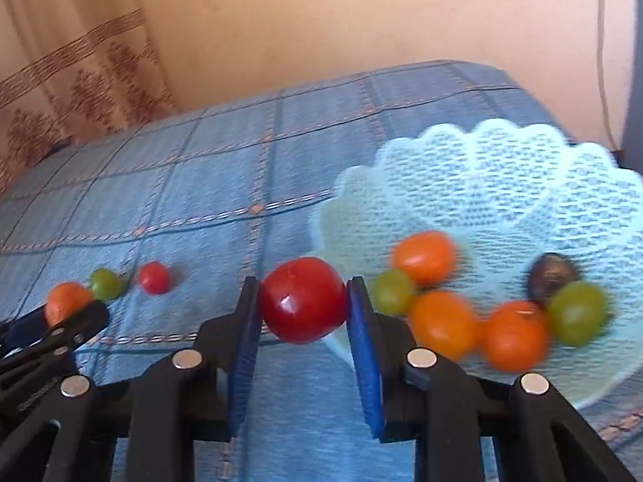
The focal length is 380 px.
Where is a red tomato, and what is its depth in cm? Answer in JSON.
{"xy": [303, 297], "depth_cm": 10.8}
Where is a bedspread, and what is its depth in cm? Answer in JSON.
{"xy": [212, 193], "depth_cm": 37.2}
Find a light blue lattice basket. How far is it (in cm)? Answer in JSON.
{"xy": [512, 193], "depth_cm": 24.4}
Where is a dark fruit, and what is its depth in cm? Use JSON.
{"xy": [553, 270], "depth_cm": 17.3}
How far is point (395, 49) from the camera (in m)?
1.044
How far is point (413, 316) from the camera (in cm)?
18.4
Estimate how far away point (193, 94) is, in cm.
117.6
